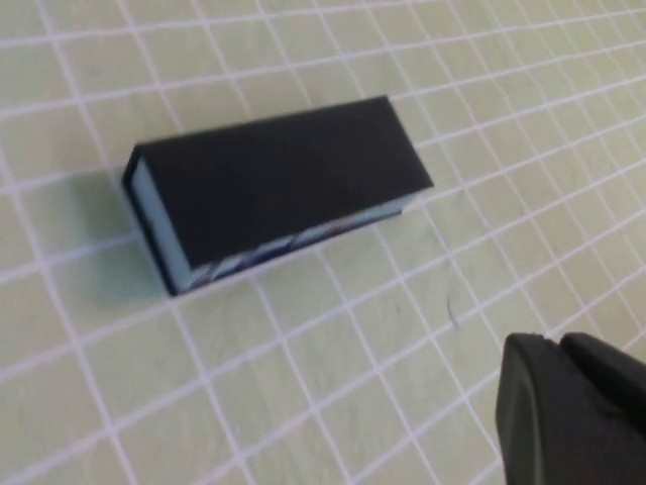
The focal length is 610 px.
Given pixel (270, 259) and pixel (33, 302), return the one closer to the camera.
pixel (33, 302)

depth of pixel (246, 149)
Give it in inches. Roughly is fine. Just the number.
12

Please report the distance between the lens and pixel (449, 313). Give it in inches. Roughly is fine. Just the number.
15

camera-to-pixel (497, 91) minus camera-to-pixel (154, 283)? Give it in inches. Roughly is fine. Just the number.
8

What's the depth of pixel (336, 445) in this frame? Give it in inches. Roughly is fine. Just the number.
12

